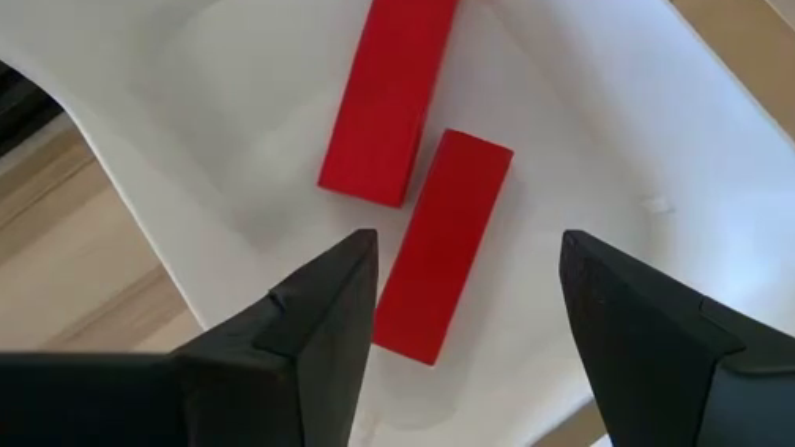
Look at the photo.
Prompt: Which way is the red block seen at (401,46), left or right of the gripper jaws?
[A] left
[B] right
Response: A

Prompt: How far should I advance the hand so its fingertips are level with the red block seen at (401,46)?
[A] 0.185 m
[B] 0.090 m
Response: B

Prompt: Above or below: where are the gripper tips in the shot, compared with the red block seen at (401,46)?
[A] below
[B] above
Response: A

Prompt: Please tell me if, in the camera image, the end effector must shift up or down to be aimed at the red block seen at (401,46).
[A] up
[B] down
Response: A

